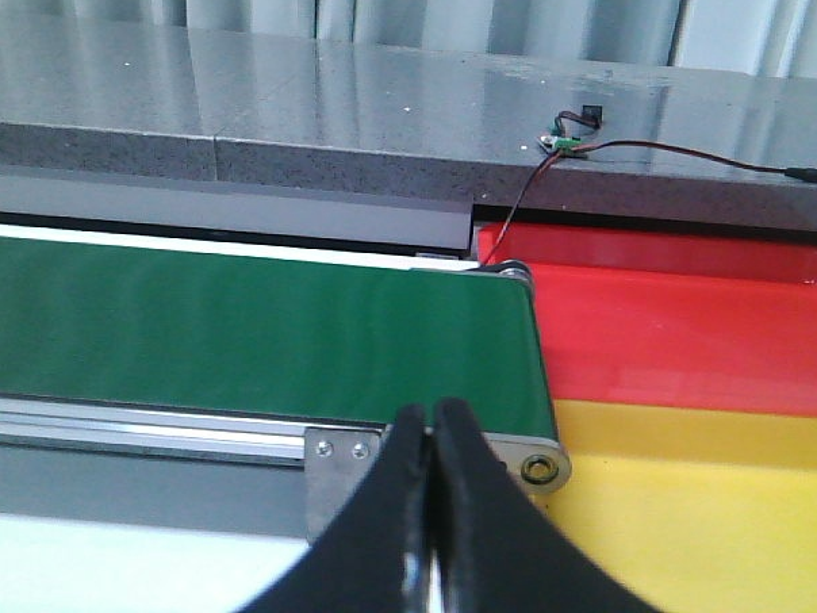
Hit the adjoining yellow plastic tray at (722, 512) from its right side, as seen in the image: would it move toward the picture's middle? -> yes
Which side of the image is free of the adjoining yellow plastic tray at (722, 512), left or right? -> left
